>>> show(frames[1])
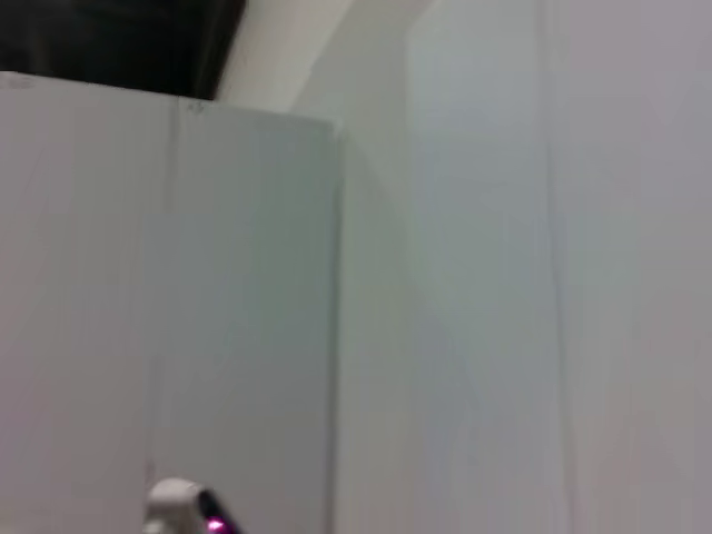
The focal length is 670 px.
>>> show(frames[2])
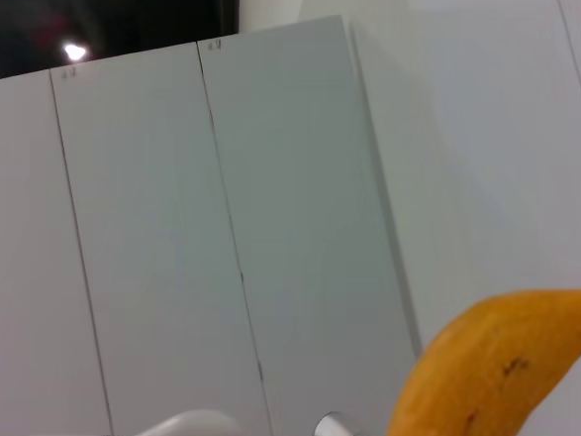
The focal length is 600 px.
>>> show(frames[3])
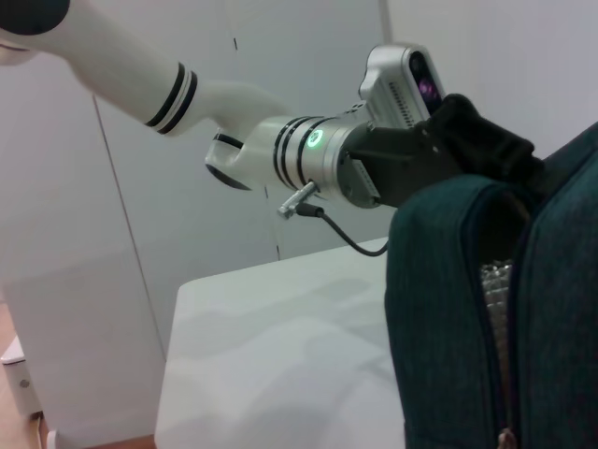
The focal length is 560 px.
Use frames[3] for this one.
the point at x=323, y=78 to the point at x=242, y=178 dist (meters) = 1.02
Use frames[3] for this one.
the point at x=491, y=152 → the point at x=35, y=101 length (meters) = 1.36
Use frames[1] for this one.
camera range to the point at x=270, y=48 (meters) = 2.45
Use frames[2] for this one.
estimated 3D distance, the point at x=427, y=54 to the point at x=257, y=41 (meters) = 0.60
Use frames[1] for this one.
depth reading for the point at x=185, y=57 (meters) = 4.25
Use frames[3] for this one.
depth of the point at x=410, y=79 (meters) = 0.38
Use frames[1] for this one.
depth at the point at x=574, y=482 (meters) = 0.66
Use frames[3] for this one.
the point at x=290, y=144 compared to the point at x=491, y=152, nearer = point at x=491, y=152
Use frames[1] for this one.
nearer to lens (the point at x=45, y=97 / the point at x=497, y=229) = point at x=497, y=229
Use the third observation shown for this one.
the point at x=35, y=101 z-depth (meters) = 1.38
